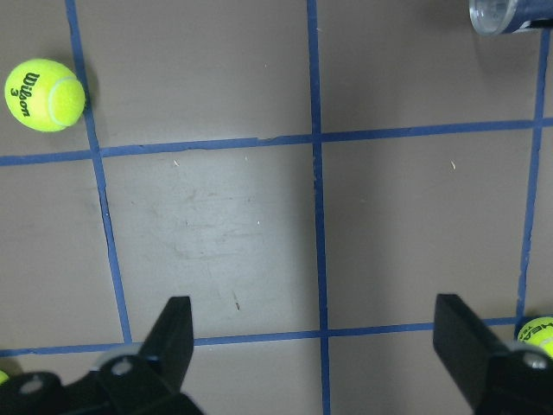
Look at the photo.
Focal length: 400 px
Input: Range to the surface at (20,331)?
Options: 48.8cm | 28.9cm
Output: 48.8cm
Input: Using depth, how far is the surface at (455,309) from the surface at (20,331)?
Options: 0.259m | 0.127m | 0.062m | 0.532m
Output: 0.532m
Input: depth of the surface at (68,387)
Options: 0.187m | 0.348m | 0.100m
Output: 0.100m
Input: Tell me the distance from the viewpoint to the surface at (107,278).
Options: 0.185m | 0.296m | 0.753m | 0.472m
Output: 0.472m
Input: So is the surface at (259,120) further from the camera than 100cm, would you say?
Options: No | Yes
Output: No
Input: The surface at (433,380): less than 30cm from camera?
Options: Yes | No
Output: No
